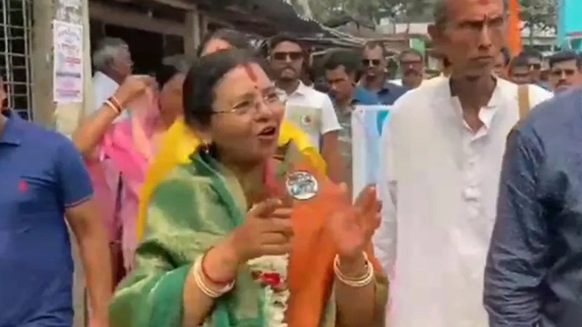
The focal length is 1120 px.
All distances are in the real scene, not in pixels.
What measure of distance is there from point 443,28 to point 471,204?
1.93 feet

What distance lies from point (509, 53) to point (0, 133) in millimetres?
4073

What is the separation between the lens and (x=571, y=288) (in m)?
2.28

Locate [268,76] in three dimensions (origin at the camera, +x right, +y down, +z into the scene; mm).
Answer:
(-62, -237, 3065)

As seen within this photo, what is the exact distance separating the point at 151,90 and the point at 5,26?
0.93m

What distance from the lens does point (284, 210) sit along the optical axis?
268cm

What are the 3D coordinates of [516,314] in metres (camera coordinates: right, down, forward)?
(0.47, 0.31, 2.32)

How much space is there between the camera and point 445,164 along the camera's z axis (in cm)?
370

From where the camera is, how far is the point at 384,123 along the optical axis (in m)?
4.04

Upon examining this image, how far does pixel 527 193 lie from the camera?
230 centimetres

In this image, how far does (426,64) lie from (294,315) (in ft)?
51.1

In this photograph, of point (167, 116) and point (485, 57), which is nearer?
point (485, 57)

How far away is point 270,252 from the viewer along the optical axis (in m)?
2.63

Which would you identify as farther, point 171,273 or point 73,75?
point 73,75

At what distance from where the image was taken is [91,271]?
3.98m

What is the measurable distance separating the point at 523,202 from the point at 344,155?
4.71 metres

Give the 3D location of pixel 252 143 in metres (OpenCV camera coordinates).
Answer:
(-0.10, -0.05, 2.92)

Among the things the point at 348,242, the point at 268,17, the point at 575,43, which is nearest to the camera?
the point at 348,242

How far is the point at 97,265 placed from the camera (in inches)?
157

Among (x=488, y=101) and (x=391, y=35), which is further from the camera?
(x=391, y=35)

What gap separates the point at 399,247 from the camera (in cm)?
380

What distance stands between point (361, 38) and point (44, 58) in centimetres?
1696

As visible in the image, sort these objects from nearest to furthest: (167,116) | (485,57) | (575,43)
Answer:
(485,57)
(167,116)
(575,43)
